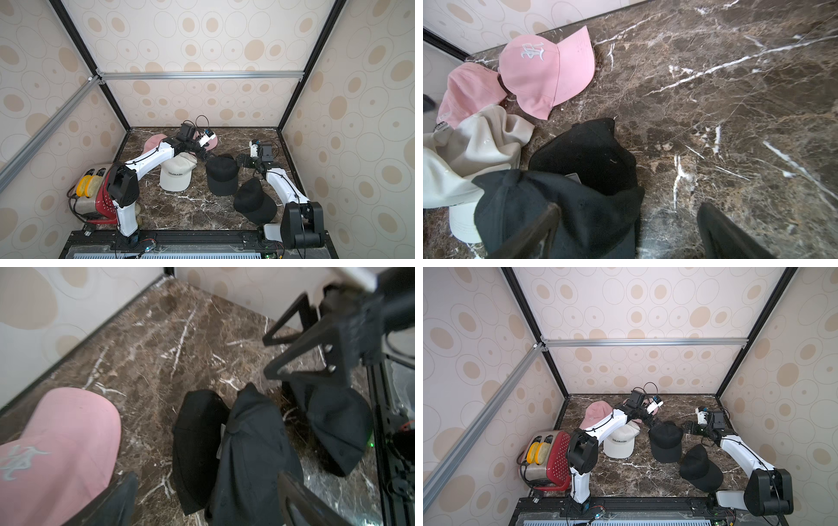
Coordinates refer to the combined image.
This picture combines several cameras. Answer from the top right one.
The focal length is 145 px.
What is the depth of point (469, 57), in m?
0.580
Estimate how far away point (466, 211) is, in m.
0.298
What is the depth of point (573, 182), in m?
0.136
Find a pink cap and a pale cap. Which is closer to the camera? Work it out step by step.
Pink cap: at (544, 71), depth: about 29.9 cm
Pale cap: at (490, 134), depth: about 26.9 cm
Depths: 26.9 < 29.9
Closer to the camera: pale cap
